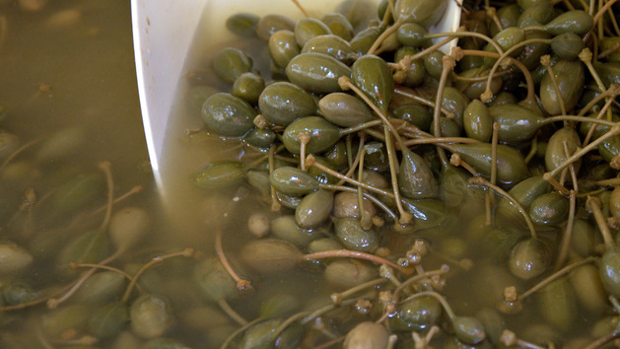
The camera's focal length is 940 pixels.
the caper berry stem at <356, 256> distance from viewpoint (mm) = 264
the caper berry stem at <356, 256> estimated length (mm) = 32
